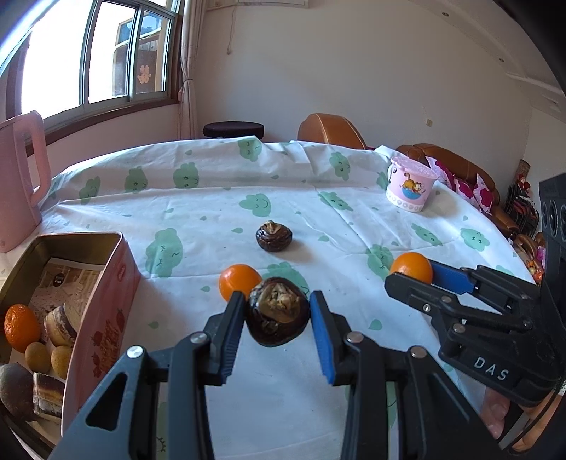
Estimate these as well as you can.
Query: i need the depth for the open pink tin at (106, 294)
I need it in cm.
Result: 11.4 centimetres
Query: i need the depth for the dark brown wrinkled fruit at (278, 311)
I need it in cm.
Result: 10.6 centimetres
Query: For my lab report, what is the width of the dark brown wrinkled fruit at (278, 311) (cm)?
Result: 3.6 centimetres
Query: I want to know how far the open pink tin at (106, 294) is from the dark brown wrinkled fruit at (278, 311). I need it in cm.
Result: 12.1 centimetres
